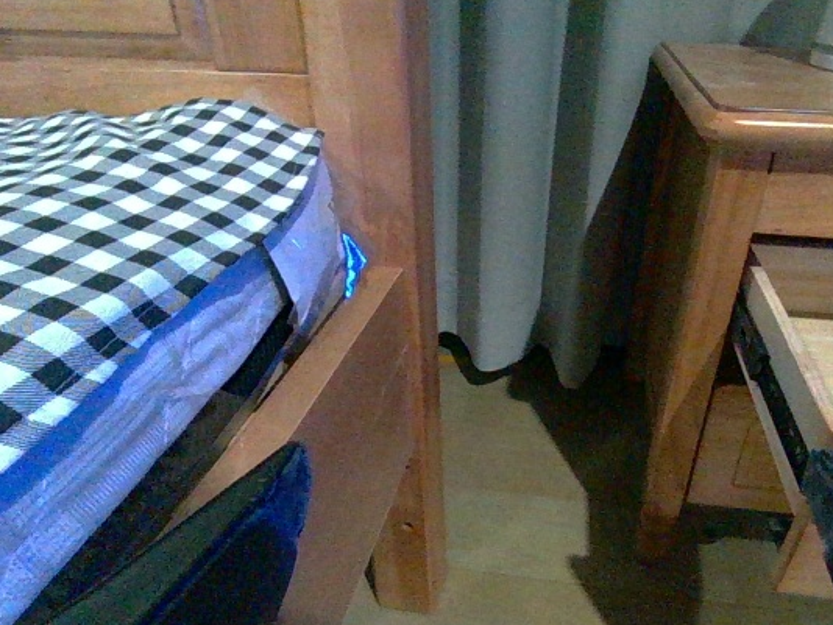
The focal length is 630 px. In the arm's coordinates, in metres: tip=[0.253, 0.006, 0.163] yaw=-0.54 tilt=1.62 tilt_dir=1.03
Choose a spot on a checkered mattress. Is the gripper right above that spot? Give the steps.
Checkered mattress: pixel (125, 222)
Where the gripper would land: below the picture
Offset right in the picture ≈ -0.158 m
Offset up in the picture ≈ 0.163 m
Picture right, in the arm's axes = (cos(yaw), sin(yaw)) = (cos(-0.54), sin(-0.54)) = (0.858, -0.514)
Picture up, in the arm's axes = (-sin(yaw), cos(yaw)) = (0.514, 0.858)
Move = offset right × picture right + offset up × picture up = -0.158 × (0.858, -0.514) + 0.163 × (0.514, 0.858) = (-0.052, 0.221) m
Goal = tip + move = (0.253, 0.006) + (-0.052, 0.221) = (0.201, 0.227) m
Distance to move = √((-0.052)² + 0.221²) = 0.227 m
Lined up (within 0.02 m)? 0.227 ≥ 0.02, so no
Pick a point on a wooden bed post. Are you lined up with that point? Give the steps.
Wooden bed post: pixel (351, 190)
Where the gripper would land: below the picture
Offset right in the picture ≈ -0.099 m
Offset up in the picture ≈ 0.310 m
Picture right, in the arm's axes = (cos(yaw), sin(yaw)) = (cos(-0.54), sin(-0.54)) = (0.858, -0.514)
Picture up, in the arm's axes = (-sin(yaw), cos(yaw)) = (0.514, 0.858)
Move = offset right × picture right + offset up × picture up = -0.099 × (0.858, -0.514) + 0.310 × (0.514, 0.858) = (0.074, 0.317) m
Goal = tip + move = (0.253, 0.006) + (0.074, 0.317) = (0.327, 0.323) m
Distance to move = √(0.074² + 0.317²) = 0.326 m
Lined up (within 0.02 m)? 0.326 ≥ 0.02, so no
